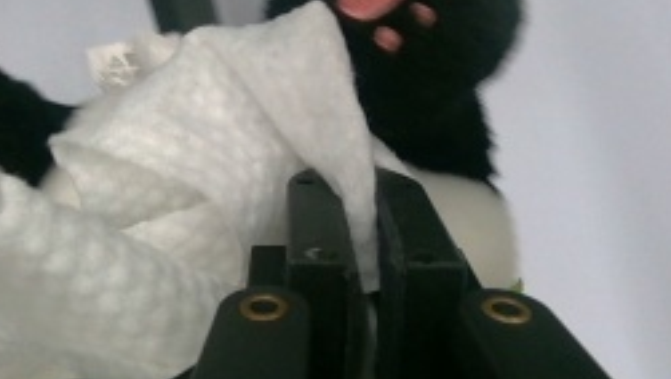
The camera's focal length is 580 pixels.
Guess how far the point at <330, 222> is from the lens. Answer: Its depth is about 3.4in.
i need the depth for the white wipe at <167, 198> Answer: Approximately 4.3in.
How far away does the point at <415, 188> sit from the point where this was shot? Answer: 3.8in, roughly.
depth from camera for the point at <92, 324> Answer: It's 3.6in away.
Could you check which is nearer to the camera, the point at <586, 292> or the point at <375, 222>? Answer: I'd say the point at <375, 222>.
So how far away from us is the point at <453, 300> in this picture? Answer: It's about 3.0in away.
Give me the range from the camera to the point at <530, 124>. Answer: 10.6in.
